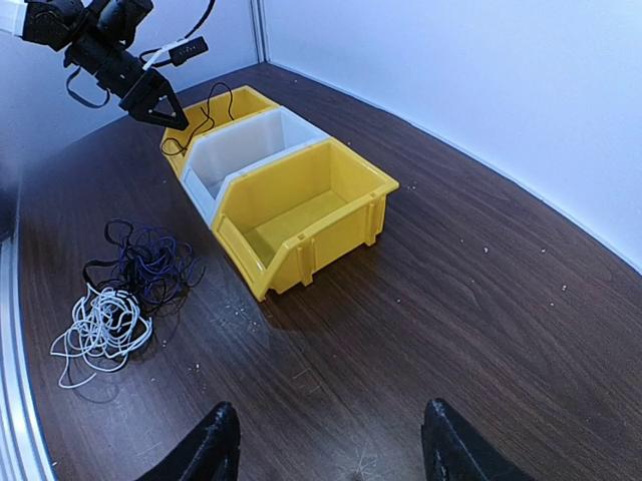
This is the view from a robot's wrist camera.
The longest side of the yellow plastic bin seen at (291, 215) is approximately 184 mm.
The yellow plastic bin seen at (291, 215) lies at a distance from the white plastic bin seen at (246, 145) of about 137 mm.
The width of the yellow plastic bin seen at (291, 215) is 131 mm.
